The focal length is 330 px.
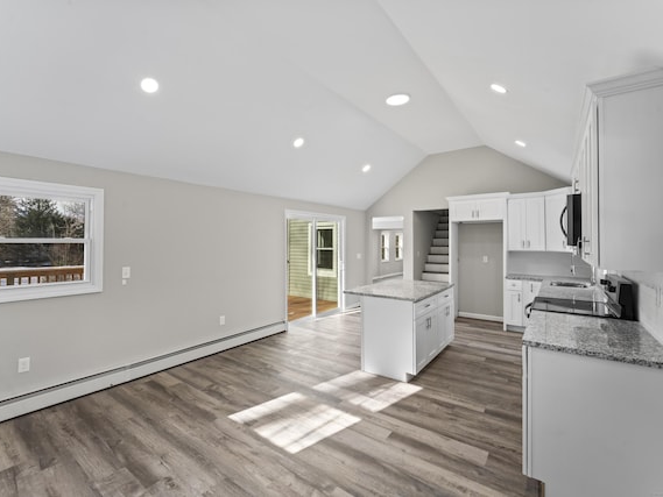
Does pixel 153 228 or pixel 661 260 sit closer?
pixel 661 260

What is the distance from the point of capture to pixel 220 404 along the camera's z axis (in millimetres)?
2910

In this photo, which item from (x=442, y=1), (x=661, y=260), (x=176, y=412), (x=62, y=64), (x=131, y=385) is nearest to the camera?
(x=661, y=260)

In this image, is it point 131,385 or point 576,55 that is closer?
point 576,55

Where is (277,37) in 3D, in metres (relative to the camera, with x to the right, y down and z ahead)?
(-0.44, -1.70, 2.62)

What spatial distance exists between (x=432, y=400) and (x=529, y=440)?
1229 millimetres

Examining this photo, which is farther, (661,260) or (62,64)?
(62,64)

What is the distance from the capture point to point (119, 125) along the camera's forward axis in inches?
111

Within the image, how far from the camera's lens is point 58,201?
2976mm

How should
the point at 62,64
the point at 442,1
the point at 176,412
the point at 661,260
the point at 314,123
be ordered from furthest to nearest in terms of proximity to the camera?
1. the point at 314,123
2. the point at 176,412
3. the point at 62,64
4. the point at 442,1
5. the point at 661,260

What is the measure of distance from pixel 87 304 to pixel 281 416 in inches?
85.1

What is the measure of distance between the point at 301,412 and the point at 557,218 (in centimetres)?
464

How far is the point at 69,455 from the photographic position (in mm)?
2158

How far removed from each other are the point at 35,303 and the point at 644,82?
14.2 ft

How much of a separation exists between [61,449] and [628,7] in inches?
152

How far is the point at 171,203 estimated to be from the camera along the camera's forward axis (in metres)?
3.79

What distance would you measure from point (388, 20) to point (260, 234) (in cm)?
330

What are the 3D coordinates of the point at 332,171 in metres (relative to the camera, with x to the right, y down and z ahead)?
(0.01, -1.24, 5.30)

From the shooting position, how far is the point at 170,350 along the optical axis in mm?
3788

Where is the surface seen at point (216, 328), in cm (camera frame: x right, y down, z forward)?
(-155, 107, 431)

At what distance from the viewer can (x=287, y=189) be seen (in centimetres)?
512

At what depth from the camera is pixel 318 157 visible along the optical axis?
476 centimetres

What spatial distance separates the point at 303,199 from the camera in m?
5.67
